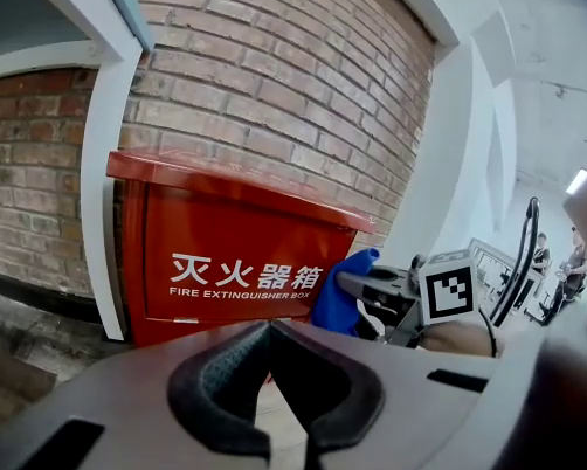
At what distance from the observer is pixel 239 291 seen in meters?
0.236

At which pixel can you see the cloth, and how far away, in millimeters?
[331,310], 285 millimeters

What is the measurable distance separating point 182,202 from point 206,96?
297 mm

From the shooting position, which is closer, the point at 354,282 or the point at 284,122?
the point at 354,282

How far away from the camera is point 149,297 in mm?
181

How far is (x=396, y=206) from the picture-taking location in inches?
27.88

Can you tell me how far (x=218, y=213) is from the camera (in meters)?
0.181

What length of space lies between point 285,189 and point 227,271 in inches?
5.03

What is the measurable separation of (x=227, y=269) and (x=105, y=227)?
0.295 meters

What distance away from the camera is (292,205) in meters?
0.207

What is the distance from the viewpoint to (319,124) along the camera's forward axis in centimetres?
42.6

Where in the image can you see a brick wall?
(247, 66)

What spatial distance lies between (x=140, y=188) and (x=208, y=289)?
0.491 feet

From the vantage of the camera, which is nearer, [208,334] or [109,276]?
[208,334]

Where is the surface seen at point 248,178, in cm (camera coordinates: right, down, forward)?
(-5.1, -6.6, 19.4)

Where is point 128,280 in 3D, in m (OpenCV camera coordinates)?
(-0.203, 0.057, 0.161)

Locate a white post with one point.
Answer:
(103,171)

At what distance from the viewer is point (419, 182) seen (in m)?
0.651

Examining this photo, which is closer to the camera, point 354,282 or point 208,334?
point 208,334

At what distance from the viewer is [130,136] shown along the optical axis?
0.804 feet
